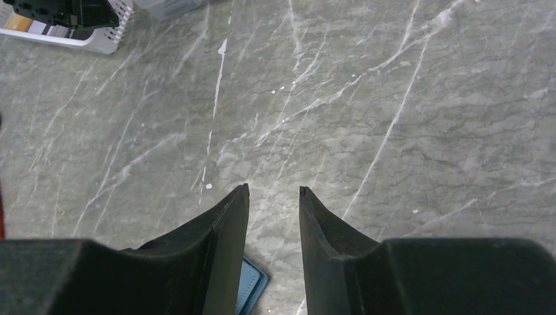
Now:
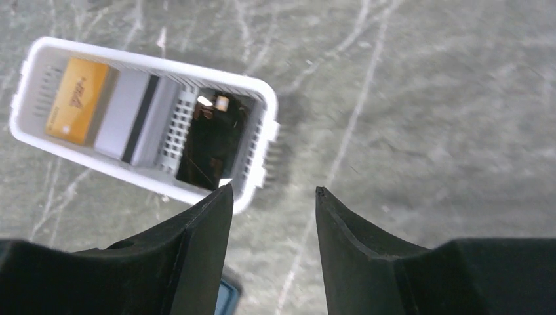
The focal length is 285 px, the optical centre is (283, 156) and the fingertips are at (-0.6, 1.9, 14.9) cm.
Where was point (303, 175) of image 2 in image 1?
[339, 174]
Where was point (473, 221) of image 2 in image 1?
[500, 229]
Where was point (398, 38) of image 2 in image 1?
[436, 59]
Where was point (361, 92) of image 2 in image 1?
[399, 104]
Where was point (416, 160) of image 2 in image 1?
[447, 169]
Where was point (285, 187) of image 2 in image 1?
[321, 184]
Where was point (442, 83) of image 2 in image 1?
[476, 101]
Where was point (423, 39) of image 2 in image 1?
[460, 61]
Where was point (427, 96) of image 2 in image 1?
[461, 112]
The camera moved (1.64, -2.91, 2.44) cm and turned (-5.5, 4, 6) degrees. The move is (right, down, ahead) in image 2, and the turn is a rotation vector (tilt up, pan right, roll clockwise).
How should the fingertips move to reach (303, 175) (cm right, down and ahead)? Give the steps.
In image 1: (339, 174)
Lens distortion: small
With the camera's turn undone = (339, 174) rotated by (5.5, -4, -6) degrees = (319, 142)
Parallax in y = 142 - 175 = -33 px
Pixels from centre = 142 - 156 = -14 px
Depth = (focal length × move down - pixels from centre × move ahead) / parallax = (285 × (-2.91) - (-14) × 2.44) / (-33) = (-829.35 - (-34.16)) / (-33) = -795.19 / (-33) = 24.1 cm
Right of the camera = (x - centre x) × depth / focal length = (303 - 283) × 24.1 / 285 = 1.7 cm
Down from the camera = (y - centre y) × depth / focal length = (175 - 156) × 24.1 / 285 = 1.6 cm
From the fingertips = (right, down, depth) - fingertips = (1.7, 1.6, 24.1) - (-0.6, 1.9, 14.9) = (2.3, -0.3, 9.2) cm
Between the fingers? no
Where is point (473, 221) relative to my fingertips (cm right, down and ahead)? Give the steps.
In image 1: (500, 229)
Lens distortion: small
With the camera's turn undone = (500, 229) rotated by (5.5, -4, -6) degrees = (472, 177)
Parallax in y = 177 - 221 = -44 px
Pixels from centre = 177 - 156 = 21 px
Depth = (focal length × move down - pixels from centre × move ahead) / parallax = (285 × (-2.91) - 21 × 2.44) / (-44) = (-829.35 - 51.24) / (-44) = -880.59 / (-44) = 20.0 cm
Right of the camera ≈ 13.5 cm
Down from the camera ≈ 4.6 cm
From the fingertips = (right, down, depth) - fingertips = (13.5, 4.6, 20.0) - (-0.6, 1.9, 14.9) = (14.1, 2.7, 5.1) cm
Between the fingers? no
